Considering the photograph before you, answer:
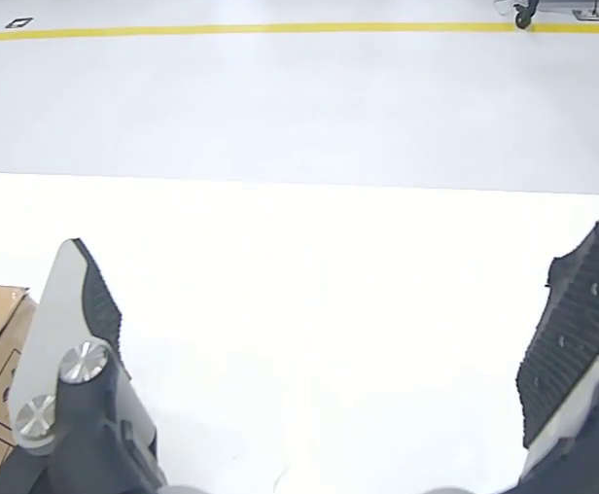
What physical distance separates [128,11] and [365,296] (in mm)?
2626

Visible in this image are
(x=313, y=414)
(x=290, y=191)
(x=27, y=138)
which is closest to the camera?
(x=313, y=414)

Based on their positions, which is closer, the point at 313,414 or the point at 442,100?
the point at 313,414

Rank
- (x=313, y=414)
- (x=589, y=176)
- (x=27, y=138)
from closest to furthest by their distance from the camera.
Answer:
(x=313, y=414) < (x=589, y=176) < (x=27, y=138)

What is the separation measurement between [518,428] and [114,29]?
259.7cm

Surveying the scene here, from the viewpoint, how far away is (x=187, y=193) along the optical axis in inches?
20.59

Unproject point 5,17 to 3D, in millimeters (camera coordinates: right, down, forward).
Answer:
(-1697, -1309, 2610)

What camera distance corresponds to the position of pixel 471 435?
34.0 cm

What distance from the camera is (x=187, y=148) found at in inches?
63.43

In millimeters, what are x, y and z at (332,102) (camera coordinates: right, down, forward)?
(100, -537, 1705)

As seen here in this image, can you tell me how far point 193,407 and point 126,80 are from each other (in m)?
1.917

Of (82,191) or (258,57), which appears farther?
(258,57)

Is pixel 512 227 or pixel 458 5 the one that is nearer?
pixel 512 227

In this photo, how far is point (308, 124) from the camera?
1.632m

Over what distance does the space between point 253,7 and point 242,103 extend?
914 millimetres

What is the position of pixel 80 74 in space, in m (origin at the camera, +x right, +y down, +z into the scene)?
(-0.983, -0.759, 2.045)

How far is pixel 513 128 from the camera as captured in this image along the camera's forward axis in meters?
1.504

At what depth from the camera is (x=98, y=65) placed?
2078 mm

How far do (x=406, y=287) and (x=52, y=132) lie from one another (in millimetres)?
1751

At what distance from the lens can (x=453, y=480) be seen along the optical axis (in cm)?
32.3

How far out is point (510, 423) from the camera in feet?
1.120

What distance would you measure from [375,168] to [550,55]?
1016 mm

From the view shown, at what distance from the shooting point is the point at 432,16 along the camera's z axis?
2.101m
